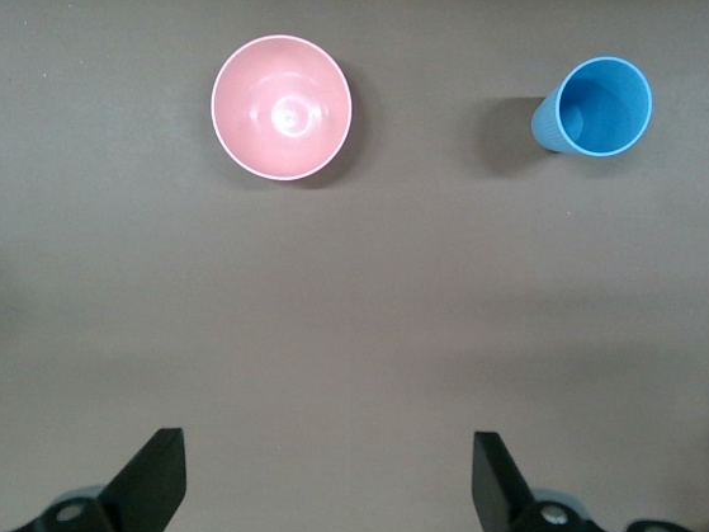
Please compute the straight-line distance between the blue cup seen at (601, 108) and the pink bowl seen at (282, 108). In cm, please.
roughly 32.0 cm
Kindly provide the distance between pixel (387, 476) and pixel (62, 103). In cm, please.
roughly 55.3 cm
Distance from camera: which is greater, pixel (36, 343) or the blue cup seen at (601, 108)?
pixel (36, 343)
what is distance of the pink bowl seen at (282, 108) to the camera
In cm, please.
roughly 51.0 cm
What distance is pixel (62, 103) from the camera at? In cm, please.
roughly 52.9 cm
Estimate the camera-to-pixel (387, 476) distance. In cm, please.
roughly 57.7 cm
